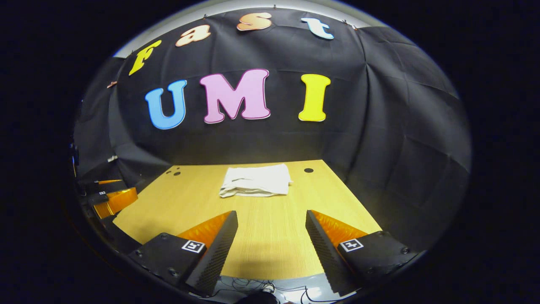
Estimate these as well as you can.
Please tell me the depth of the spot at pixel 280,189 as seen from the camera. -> 22.6 in
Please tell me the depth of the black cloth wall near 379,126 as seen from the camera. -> 22.8 in
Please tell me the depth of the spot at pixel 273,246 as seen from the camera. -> 12.5 in
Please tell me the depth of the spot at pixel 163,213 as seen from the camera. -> 15.8 in
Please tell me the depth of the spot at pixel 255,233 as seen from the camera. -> 14.6 in
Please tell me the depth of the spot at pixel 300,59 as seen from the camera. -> 21.5 in
